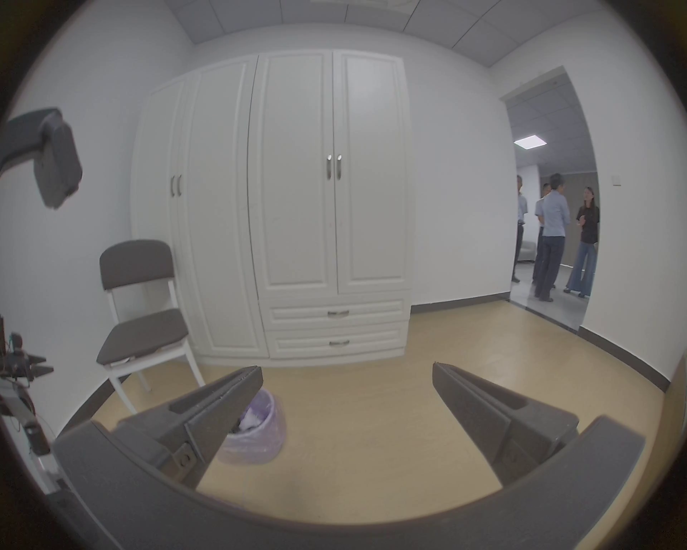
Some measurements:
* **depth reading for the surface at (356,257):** 87.9cm
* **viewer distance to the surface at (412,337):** 127.7cm
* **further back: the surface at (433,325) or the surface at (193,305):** The surface at (433,325)
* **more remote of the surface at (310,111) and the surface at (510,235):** The surface at (510,235)
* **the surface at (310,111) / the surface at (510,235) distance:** 222.6cm
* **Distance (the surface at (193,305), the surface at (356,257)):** 91.4cm
